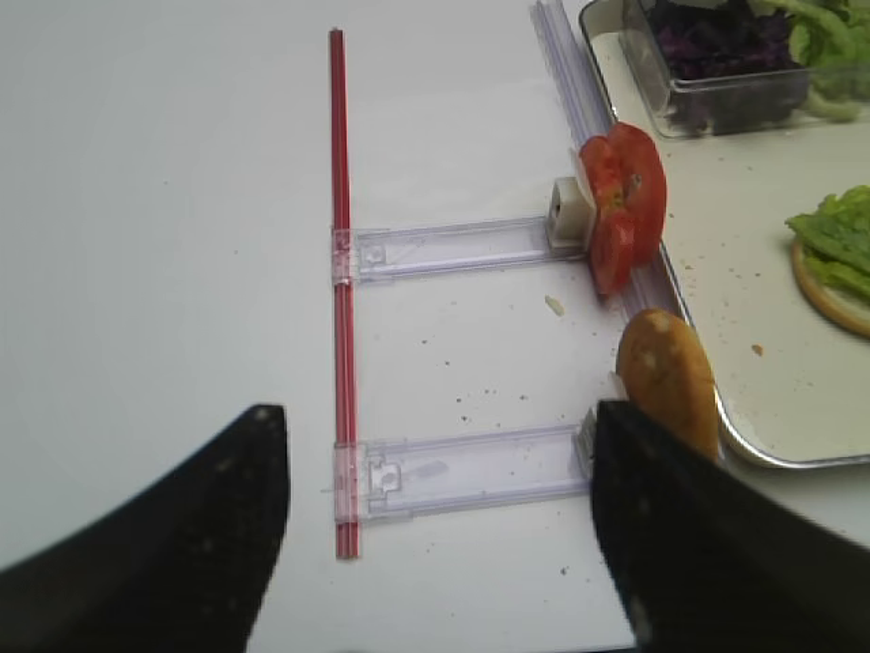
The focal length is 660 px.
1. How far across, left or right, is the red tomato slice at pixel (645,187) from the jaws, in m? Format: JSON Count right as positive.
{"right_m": 0.110}
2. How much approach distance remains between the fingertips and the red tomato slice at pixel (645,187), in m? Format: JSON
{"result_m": 0.240}
